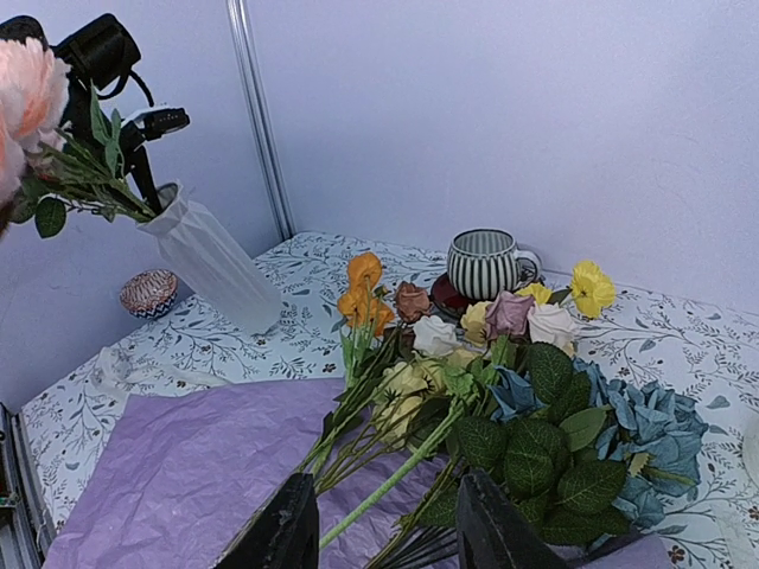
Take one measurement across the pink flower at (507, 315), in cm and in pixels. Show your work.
True size ≈ 3.6 cm
Edge pixels: (503, 334), (513, 294)
Apparent size = √((513 − 503)² + (334 − 294)²) = 41 px
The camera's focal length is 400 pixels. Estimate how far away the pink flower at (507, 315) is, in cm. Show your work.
Depth = focal length × true size / apparent size = 400 × 3.6 / 41 = 35.1 cm
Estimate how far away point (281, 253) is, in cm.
82.7
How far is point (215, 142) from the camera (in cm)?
75.7
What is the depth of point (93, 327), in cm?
62.0
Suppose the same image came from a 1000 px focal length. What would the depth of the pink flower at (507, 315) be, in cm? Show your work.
Depth = focal length × true size / apparent size = 1000 × 3.6 / 41 = 87.8 cm
